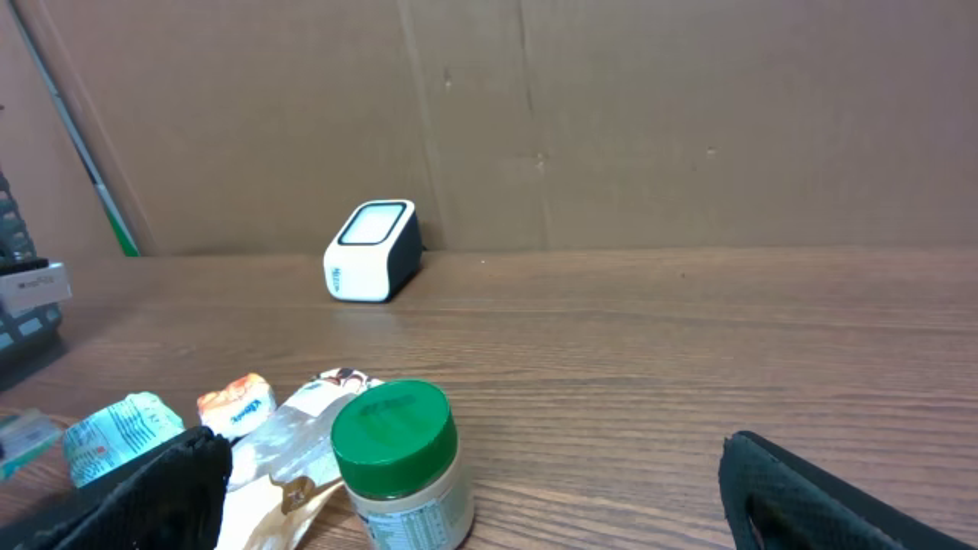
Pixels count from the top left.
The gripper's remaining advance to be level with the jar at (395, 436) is 12.5 cm.
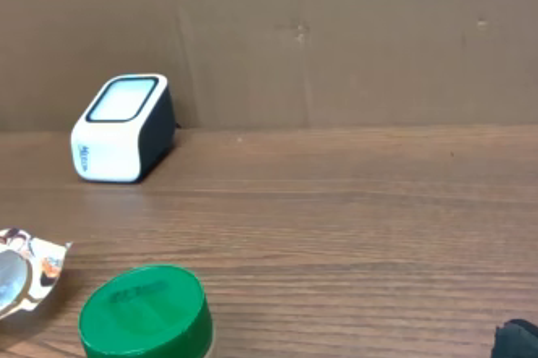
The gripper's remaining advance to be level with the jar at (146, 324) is 12.5 cm.
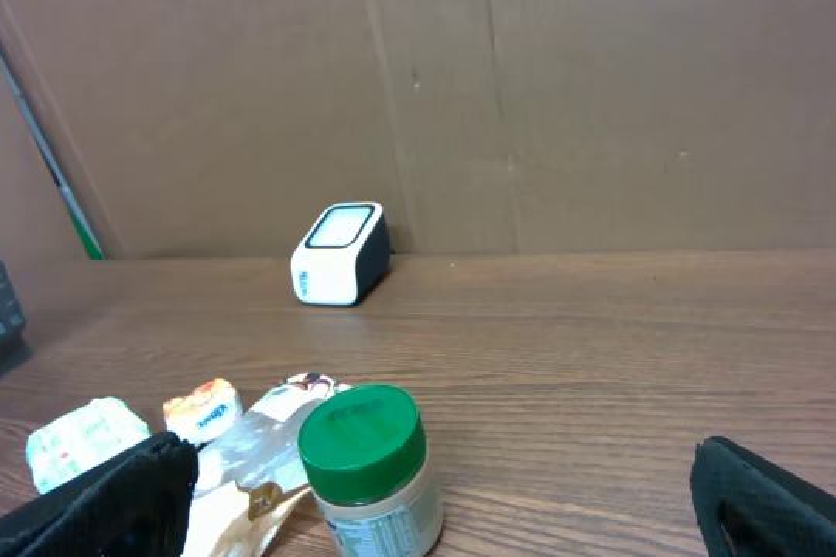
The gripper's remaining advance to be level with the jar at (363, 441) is 12.5 cm.
